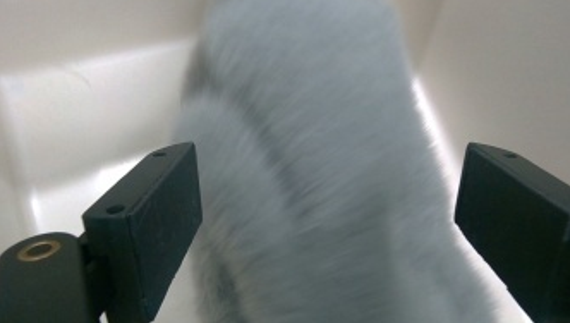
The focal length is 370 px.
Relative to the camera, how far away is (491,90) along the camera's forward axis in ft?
0.786

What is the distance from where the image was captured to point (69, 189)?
0.661 feet

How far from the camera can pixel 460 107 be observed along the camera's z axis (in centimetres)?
25.1

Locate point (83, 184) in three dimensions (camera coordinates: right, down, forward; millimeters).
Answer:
(-108, 13, 203)

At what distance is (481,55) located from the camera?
0.789 ft

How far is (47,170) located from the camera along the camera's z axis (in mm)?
198

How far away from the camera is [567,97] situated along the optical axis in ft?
0.706

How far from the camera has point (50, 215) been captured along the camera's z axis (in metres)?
0.197

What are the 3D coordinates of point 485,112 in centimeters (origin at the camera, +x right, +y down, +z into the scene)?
(13.4, -3.3, 24.3)

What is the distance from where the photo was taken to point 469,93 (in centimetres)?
24.7

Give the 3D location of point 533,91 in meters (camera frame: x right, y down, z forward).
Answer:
(0.157, -0.044, 0.226)

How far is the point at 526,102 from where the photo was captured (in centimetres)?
22.9
